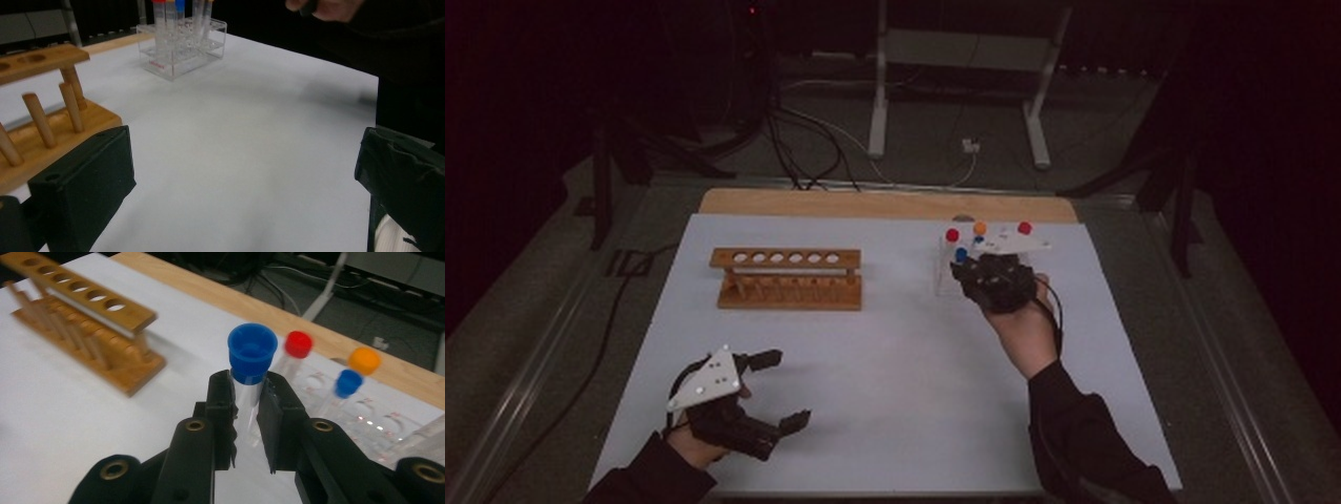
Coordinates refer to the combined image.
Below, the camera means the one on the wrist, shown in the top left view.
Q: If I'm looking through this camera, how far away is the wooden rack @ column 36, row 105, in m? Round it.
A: Its depth is about 0.19 meters.
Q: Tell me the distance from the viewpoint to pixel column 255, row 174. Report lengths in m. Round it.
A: That's 0.24 meters.
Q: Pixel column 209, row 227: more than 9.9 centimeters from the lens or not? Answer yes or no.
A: yes
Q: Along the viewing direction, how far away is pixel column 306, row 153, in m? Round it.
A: Around 0.28 meters.
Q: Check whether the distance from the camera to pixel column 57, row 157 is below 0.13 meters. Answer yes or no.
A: no
